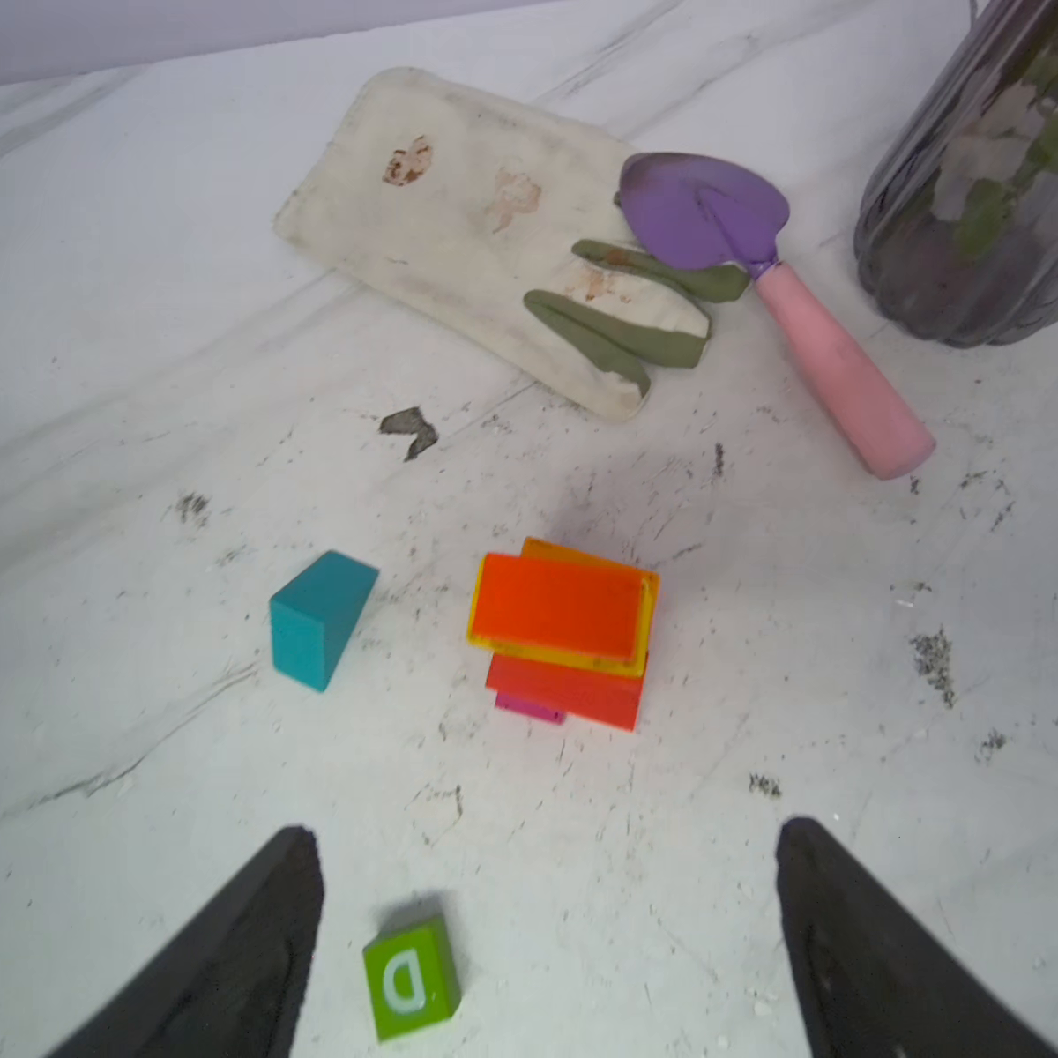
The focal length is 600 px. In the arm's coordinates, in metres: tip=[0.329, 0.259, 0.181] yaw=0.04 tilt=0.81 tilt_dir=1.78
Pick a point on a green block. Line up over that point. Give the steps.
Green block: at (411, 975)
Going straight down, the gripper lands at: (607, 776)
Gap right in the picture: about -0.076 m
Gap up in the picture: about -0.064 m
Picture right, in the arm's axes = (cos(yaw), sin(yaw)) = (cos(0.04), sin(0.04)) = (0.999, 0.040)
Picture up, in the arm's axes = (-sin(yaw), cos(yaw)) = (-0.040, 0.999)
Move = gap right * picture right + gap up * picture up = -0.076 * (0.999, 0.040) + (-0.064) * (-0.040, 0.999) = (-0.073, -0.067) m
Goal = tip + move = (0.329, 0.259) + (-0.073, -0.067) = (0.256, 0.192) m
Distance to move = sqrt((-0.073)^2 + (-0.067)^2) = 0.099 m
Lined up already (within 0.02 m)? 0.099 >= 0.02, so no
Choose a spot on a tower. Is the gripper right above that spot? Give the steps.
Tower: at (561, 622)
Going straight down, the gripper lands at: (607, 776)
Gap right in the picture: about -0.006 m
Gap up in the picture: about 0.046 m
Picture right, in the arm's axes = (cos(yaw), sin(yaw)) = (cos(0.04), sin(0.04)) = (0.999, 0.040)
Picture up, in the arm's axes = (-sin(yaw), cos(yaw)) = (-0.040, 0.999)
Move = gap right * picture right + gap up * picture up = -0.006 * (0.999, 0.040) + 0.046 * (-0.040, 0.999) = (-0.008, 0.046) m
Goal = tip + move = (0.329, 0.259) + (-0.008, 0.046) = (0.321, 0.305) m
Distance to move = sqrt((-0.008)^2 + 0.046^2) = 0.047 m
Lined up (within 0.02 m)? 0.047 >= 0.02, so no
